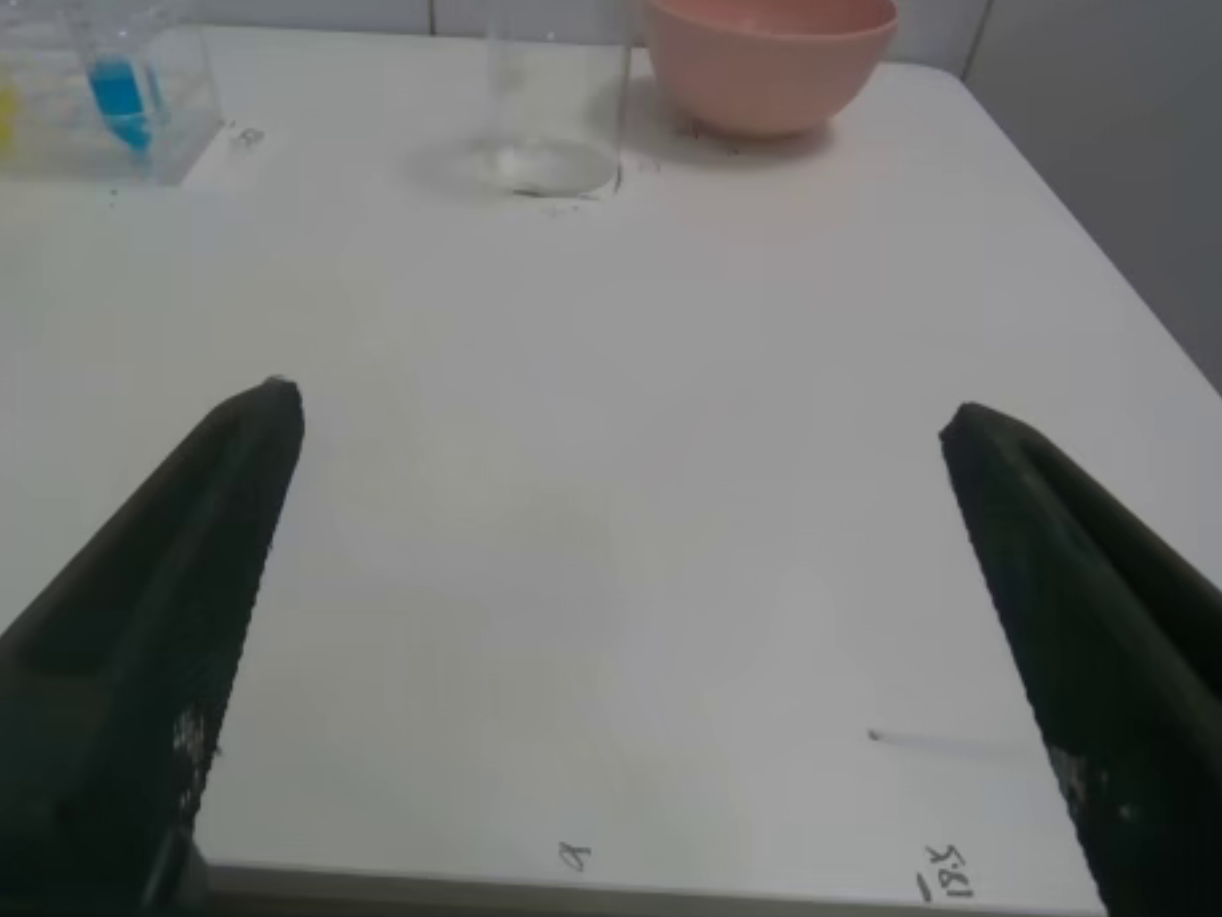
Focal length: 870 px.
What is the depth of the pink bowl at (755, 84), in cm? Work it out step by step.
Actual size ≈ 12.4 cm
Opposite edges: (651, 53), (881, 53)
Apparent size = 881 - 651 = 230 px
Depth = focal length · actual size / apparent size = 870 · 12.4 / 230 = 46.9 cm
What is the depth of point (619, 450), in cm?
31.7
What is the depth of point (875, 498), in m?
0.30
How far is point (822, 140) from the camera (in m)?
0.53
